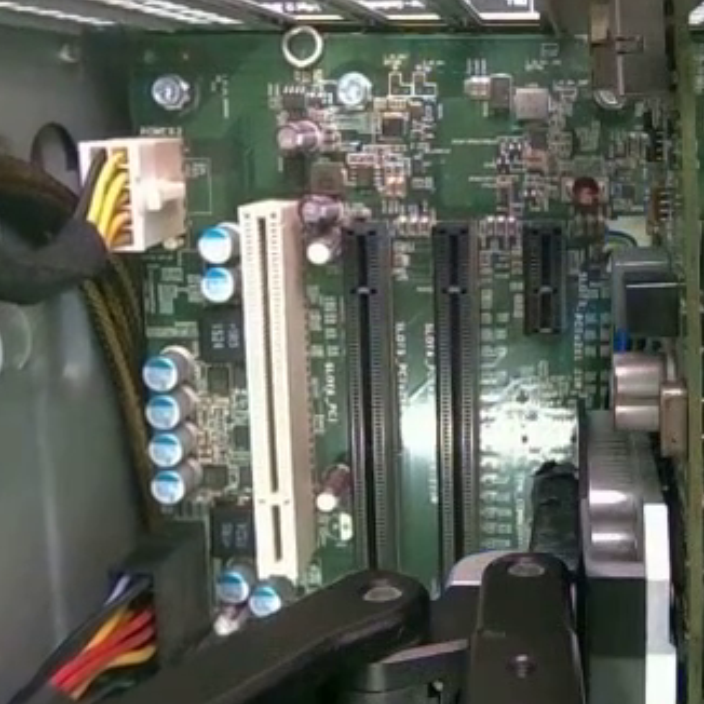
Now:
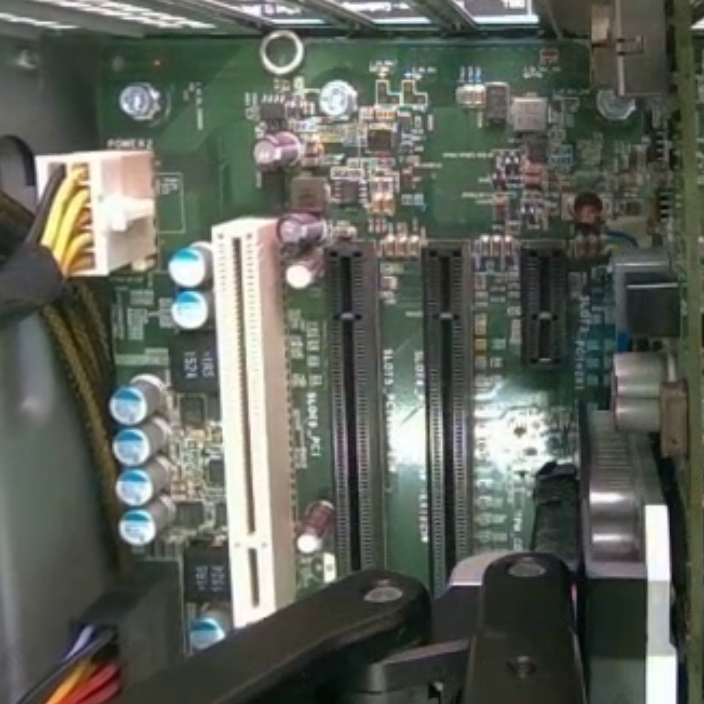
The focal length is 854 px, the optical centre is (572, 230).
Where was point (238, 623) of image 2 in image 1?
[262, 576]
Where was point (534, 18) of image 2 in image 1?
[535, 15]
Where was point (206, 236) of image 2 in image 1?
[232, 216]
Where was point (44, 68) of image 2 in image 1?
[83, 61]
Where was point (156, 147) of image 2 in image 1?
[186, 135]
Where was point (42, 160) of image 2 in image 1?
[84, 145]
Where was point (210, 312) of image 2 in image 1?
[236, 286]
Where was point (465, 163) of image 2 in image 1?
[472, 149]
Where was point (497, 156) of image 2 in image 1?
[502, 143]
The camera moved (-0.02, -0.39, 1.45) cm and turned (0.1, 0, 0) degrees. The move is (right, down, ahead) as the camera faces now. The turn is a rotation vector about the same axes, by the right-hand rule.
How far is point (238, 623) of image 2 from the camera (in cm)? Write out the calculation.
In image 1: (262, 576)
Lens distortion: small
Without the rotation = (262, 576) rotated by (-0.1, 0, 0) degrees = (262, 578)
Parallax in y = 578 - 623 = -45 px
Pixels from centre = 578 - 230 = 348 px
Depth = (focal length * move down - pixels from centre * move ahead) / parallax = (854 * (-0.39) - 348 * 1.45) / (-45) = (-333.06 - 504.6) / (-45) = -837.66 / (-45) = 18.6 cm
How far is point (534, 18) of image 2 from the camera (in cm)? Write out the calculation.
In image 1: (535, 15)
Lens distortion: small
Without the rotation = (535, 15) rotated by (-0.1, 0, 0) degrees = (535, 17)
Parallax in x = 535 - 534 = 1 px, too small to triangulate
Depth by eye ≈ 17.0 cm
